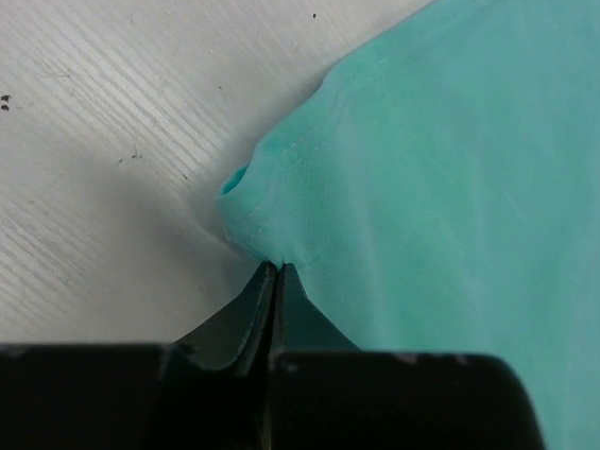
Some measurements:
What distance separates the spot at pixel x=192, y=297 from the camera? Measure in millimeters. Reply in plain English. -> I'd say 161 mm.
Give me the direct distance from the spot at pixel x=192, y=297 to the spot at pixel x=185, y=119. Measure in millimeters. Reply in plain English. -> Just about 67 mm.
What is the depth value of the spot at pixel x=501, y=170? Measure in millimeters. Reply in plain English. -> It's 207 mm away.
